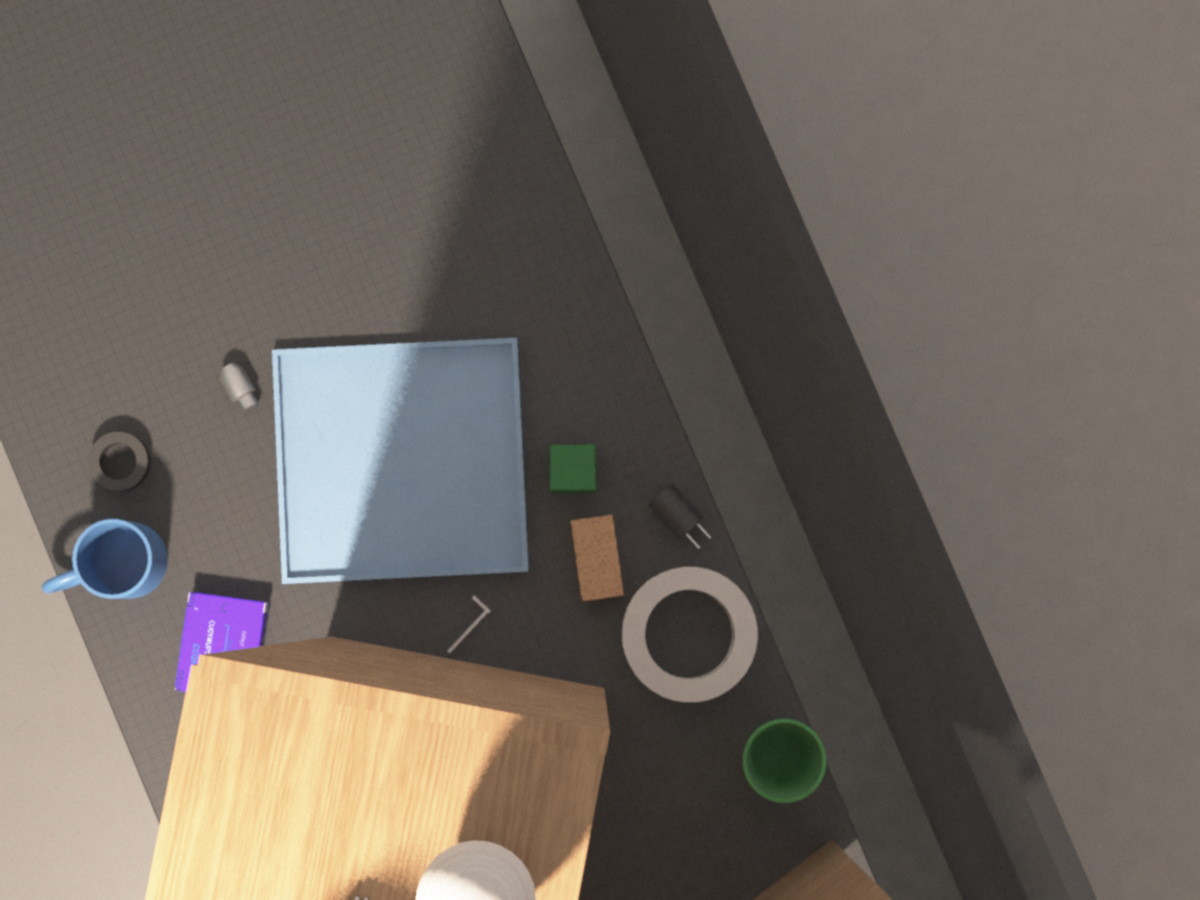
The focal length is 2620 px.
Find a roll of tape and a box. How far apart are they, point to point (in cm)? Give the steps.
Roll of tape: at (736, 651), depth ≈ 220.3 cm
Box: at (597, 558), depth ≈ 223.4 cm
Difference in the image plane ≈ 14.0 cm
Depth difference = 223.4 − 220.3 = 3.1 cm
Total distance = √(difference in the image plane² + depth difference²) = √(14.0² + 3.1²) = 14.3 cm
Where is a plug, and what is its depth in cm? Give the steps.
Pixel: (238, 386)
Edges: (227, 365), (251, 409)
Span in the image = √((251 − 227)² + (409 − 365)²) = 50 px
Actual span ≈ 4.3 cm
Depth = focal length × actual span / span in the image = 2620 × 4.3 / 50 = 225.3 cm
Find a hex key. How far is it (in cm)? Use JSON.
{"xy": [472, 625], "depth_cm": 224.7}
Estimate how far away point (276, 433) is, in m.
2.25
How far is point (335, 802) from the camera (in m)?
1.50
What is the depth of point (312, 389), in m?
2.26
